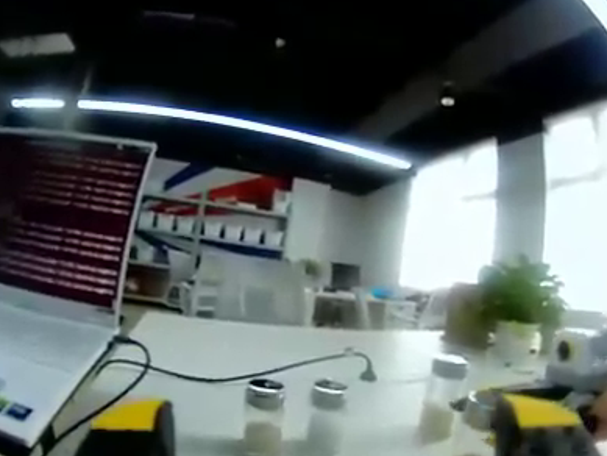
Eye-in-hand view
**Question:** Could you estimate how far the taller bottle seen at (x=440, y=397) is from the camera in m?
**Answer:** roughly 0.4 meters

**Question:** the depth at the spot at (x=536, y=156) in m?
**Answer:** roughly 2.5 meters

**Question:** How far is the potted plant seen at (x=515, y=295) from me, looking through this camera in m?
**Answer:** roughly 0.9 meters

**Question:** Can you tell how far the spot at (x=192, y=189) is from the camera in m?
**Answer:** roughly 5.1 meters

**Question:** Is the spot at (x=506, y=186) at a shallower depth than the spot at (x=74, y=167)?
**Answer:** no

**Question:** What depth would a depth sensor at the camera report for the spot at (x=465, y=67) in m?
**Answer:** roughly 2.3 meters

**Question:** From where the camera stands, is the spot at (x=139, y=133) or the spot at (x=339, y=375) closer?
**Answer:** the spot at (x=339, y=375)

